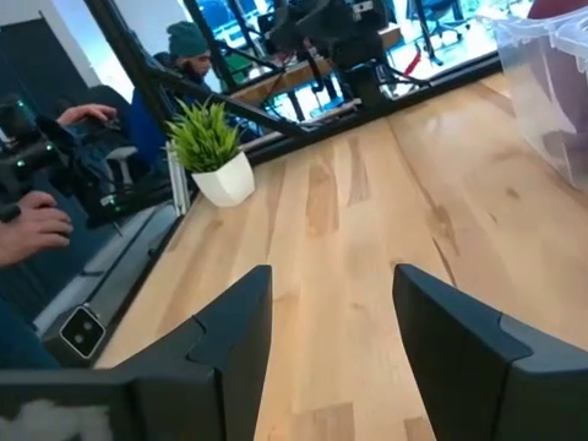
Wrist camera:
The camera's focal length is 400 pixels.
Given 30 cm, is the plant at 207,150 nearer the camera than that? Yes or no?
No
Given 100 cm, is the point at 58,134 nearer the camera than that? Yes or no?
Yes
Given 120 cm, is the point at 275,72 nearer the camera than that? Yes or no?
No
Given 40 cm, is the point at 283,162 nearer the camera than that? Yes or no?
No
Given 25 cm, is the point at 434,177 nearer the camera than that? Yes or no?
No
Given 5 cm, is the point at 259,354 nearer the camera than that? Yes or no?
No
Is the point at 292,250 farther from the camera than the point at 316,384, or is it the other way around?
My answer is the point at 292,250.
